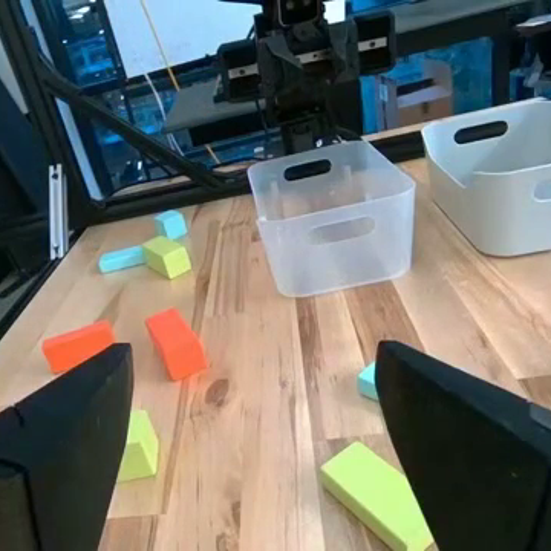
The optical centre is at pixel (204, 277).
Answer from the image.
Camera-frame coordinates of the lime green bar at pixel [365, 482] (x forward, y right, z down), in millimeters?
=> 260, 79, 109
